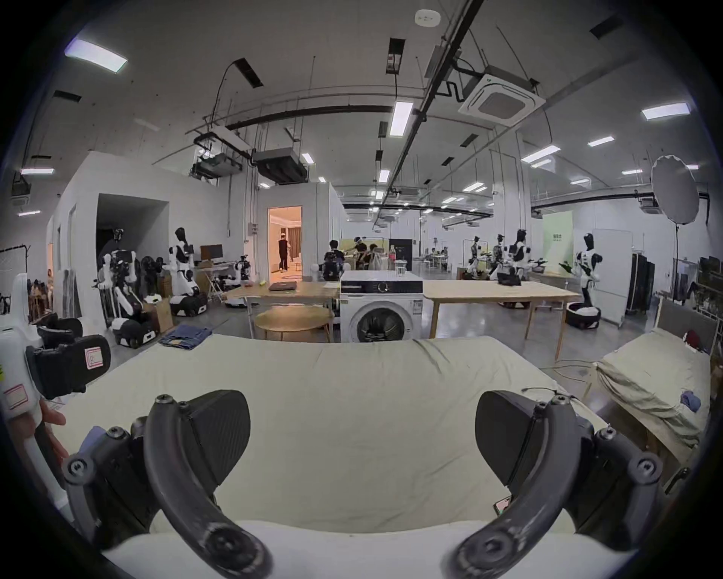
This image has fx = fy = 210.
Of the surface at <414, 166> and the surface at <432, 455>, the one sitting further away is the surface at <414, 166>.
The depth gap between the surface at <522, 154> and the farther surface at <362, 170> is 3.06 metres.
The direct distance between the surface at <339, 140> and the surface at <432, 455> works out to 8.68 metres.
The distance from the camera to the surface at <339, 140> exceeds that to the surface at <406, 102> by 4.25 metres.
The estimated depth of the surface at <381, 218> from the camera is 7.49 metres.
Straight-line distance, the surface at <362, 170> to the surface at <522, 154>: 5.85 metres.
